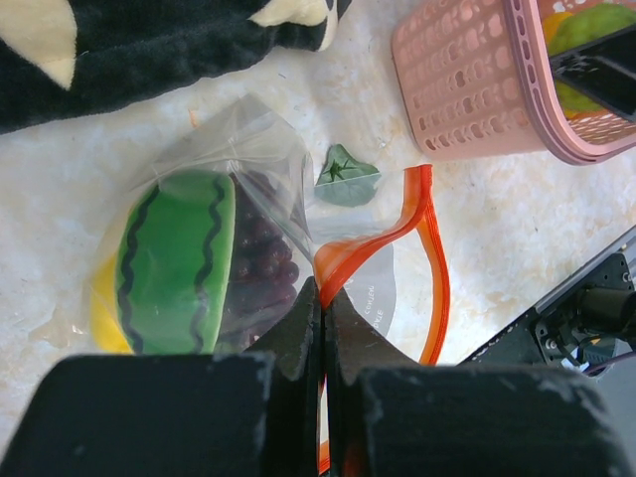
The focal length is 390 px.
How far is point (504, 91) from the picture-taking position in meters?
0.279

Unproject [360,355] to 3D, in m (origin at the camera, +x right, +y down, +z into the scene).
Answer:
(0.008, 0.024, 0.079)

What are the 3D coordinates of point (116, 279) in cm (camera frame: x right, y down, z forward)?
(-12.8, 2.5, 23.9)

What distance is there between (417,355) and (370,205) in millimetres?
177

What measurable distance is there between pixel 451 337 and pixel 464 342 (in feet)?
0.068

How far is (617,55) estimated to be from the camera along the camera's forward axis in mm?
266

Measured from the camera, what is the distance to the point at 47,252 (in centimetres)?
28.8

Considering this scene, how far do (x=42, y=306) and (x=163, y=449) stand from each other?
0.328 metres

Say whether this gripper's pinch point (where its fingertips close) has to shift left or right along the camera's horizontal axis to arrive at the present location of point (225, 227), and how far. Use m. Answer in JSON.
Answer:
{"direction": "left", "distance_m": 0.061}

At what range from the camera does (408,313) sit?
1.372 ft

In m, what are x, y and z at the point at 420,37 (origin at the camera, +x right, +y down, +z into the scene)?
(0.089, -0.183, 0.350)

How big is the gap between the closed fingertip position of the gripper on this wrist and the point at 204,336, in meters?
0.119

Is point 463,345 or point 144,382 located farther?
point 463,345

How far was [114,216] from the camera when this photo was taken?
12.06 inches

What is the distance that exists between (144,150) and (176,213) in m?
0.107

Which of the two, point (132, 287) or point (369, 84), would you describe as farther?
point (369, 84)

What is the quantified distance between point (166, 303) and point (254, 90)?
209mm

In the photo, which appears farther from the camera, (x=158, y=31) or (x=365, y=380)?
(x=158, y=31)

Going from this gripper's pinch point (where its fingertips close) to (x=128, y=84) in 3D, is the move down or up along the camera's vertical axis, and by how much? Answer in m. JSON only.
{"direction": "up", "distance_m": 0.117}

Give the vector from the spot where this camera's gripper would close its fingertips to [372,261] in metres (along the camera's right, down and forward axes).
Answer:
(0.049, 0.004, 0.247)

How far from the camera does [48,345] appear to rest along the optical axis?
29.1cm

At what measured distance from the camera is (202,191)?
0.249 meters

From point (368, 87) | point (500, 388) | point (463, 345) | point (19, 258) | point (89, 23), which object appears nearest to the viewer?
point (500, 388)

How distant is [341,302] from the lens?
117 mm

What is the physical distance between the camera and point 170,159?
32.0 centimetres

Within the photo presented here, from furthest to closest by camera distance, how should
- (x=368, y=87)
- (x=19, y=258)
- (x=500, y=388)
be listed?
(x=368, y=87) > (x=19, y=258) > (x=500, y=388)

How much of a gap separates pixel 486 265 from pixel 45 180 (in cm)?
44.3
